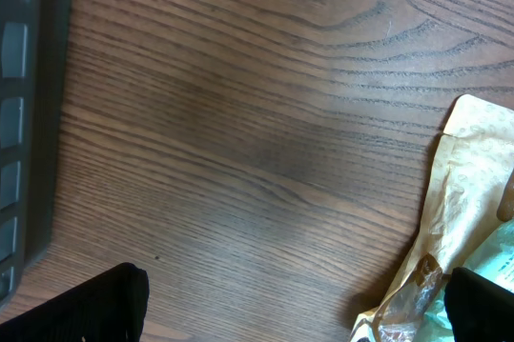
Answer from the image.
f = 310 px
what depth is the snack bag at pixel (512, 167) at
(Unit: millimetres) 188 millimeters
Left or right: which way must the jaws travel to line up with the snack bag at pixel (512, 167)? Right
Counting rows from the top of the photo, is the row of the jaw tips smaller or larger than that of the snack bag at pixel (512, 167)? Larger
